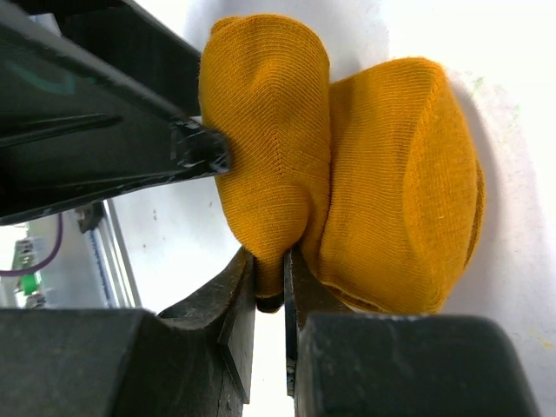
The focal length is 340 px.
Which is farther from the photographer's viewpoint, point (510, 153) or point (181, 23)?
point (181, 23)

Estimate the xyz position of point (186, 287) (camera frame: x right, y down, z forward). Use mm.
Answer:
(-71, 59, 246)

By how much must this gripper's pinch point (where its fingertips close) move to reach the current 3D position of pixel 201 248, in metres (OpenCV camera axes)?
(-0.048, 0.008, 0.072)

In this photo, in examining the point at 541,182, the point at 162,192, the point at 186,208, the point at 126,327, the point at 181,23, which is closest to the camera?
the point at 126,327

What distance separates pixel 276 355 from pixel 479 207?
132mm

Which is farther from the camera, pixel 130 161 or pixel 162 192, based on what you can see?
pixel 162 192

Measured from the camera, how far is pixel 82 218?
14.72 inches

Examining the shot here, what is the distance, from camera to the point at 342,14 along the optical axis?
0.125m

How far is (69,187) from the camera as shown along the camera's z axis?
10.9 centimetres

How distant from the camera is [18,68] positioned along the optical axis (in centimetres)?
8.9

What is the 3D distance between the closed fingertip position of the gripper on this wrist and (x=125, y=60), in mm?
107

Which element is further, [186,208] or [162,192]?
[162,192]

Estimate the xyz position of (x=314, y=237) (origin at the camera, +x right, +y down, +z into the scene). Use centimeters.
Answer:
(1.1, 1.1, 12.6)

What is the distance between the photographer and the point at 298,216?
0.119 metres

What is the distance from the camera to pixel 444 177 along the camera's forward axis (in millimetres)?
91

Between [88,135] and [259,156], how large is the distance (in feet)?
0.170

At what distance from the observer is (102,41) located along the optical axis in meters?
0.147

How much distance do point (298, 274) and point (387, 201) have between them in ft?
0.116

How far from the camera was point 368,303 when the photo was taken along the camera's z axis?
11.7 centimetres

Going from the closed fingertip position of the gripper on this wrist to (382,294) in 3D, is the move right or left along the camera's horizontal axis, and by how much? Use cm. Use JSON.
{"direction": "right", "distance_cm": 3.6}

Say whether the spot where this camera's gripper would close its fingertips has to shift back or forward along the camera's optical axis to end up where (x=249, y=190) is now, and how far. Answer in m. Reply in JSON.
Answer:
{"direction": "back", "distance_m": 0.032}

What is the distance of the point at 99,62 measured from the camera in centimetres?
9.5

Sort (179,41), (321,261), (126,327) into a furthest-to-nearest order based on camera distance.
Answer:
(179,41) → (321,261) → (126,327)

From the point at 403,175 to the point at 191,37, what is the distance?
157 mm

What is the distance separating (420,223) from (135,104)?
0.087 m

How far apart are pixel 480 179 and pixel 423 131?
2.2cm

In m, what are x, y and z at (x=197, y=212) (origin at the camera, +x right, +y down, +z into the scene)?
(-0.056, 0.004, 0.219)
